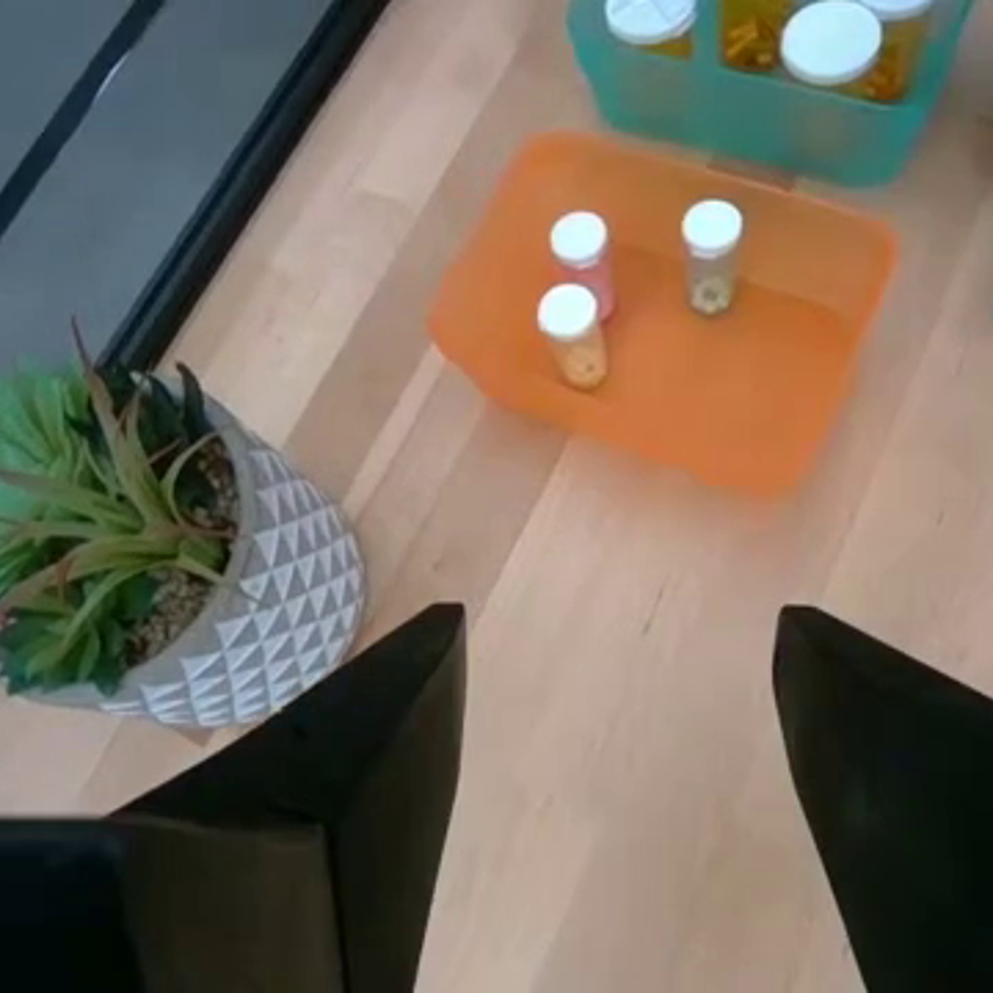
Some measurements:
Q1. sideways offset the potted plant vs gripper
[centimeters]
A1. left by 14.8 centimeters

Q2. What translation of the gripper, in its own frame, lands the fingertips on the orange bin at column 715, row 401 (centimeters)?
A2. right by 7.7 centimeters; down by 4.8 centimeters; forward by 33.9 centimeters

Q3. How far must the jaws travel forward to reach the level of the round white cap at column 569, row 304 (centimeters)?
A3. 31.4 centimeters

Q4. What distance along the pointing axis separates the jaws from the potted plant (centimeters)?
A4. 18.3 centimeters

